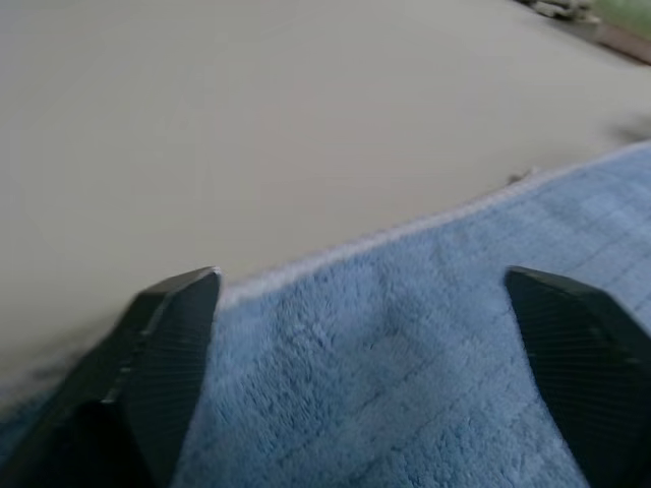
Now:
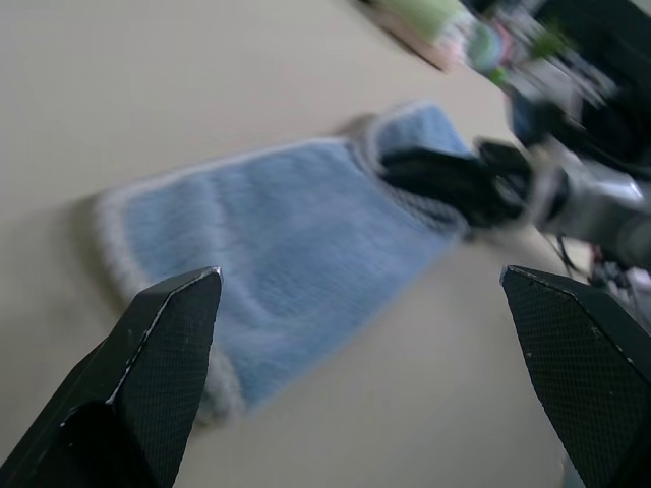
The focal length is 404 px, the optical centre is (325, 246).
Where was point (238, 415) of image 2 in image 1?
out of view
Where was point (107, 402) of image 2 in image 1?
on the gripper
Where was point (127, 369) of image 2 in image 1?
on the gripper
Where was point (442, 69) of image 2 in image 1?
out of view
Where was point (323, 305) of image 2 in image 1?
out of view
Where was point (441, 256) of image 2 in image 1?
out of view
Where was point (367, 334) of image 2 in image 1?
out of view
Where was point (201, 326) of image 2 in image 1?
on the gripper
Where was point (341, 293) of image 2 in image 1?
out of view
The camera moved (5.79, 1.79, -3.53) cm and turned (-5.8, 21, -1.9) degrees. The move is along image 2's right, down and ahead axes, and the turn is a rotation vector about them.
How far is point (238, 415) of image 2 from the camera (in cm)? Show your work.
Same point in image 1: out of view, so can't triangulate
Depth ~ 13.5 cm
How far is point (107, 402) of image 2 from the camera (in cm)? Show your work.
Same point in image 1: it moves with the camera, so can't triangulate
Depth ~ 5.5 cm
